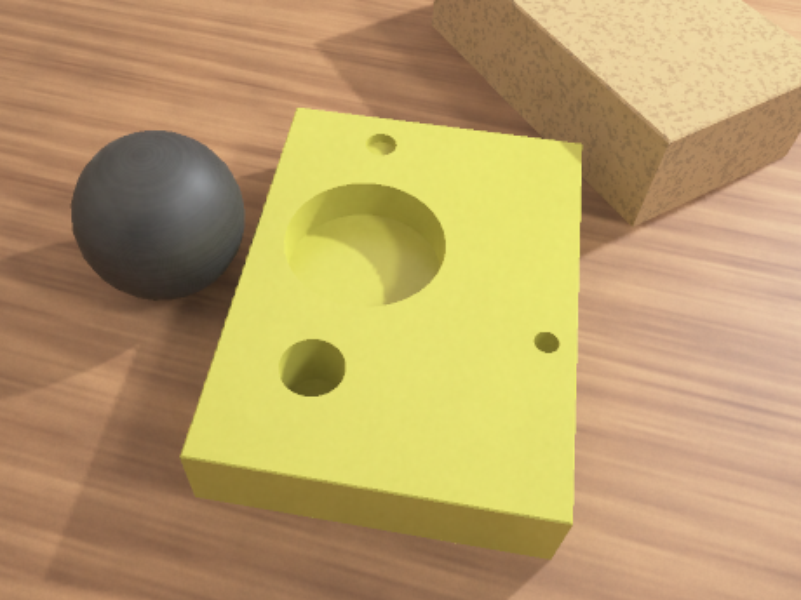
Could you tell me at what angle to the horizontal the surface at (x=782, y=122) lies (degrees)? 90
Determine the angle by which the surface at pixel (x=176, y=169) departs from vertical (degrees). 67
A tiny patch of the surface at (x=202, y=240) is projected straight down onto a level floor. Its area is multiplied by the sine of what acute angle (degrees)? 21
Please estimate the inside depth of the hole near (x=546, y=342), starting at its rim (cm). 0.6
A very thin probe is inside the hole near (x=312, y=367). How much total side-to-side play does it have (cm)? 2.0
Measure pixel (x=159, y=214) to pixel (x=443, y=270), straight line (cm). 9.1
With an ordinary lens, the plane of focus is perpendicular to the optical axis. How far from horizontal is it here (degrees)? 36
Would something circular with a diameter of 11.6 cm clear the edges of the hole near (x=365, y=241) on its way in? no
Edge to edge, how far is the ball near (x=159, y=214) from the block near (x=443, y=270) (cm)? 0.5
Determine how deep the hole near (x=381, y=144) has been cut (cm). 0.4
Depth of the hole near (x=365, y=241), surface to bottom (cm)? 1.6
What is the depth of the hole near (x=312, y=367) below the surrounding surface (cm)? 2.4
